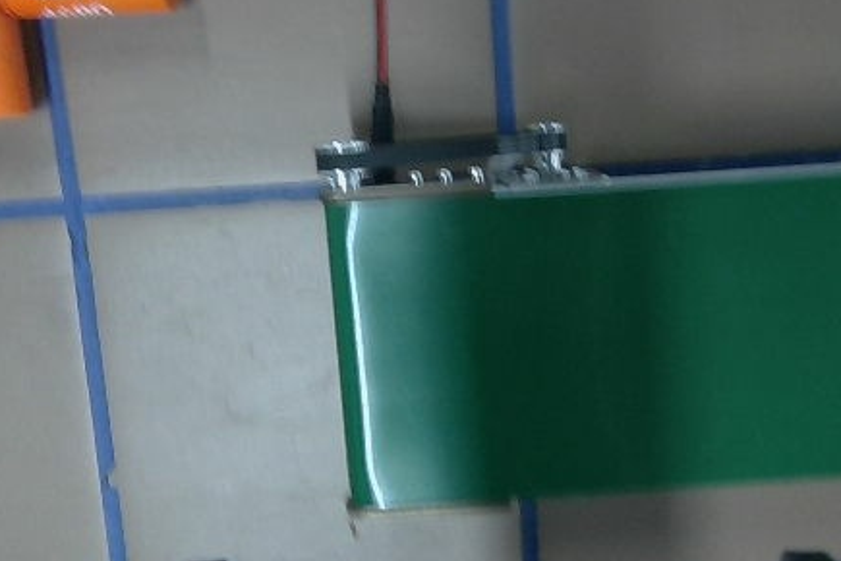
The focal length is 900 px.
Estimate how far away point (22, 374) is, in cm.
47.0
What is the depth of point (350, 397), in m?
0.405
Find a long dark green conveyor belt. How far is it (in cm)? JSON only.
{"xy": [644, 333], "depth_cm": 40.2}
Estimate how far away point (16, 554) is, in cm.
48.3
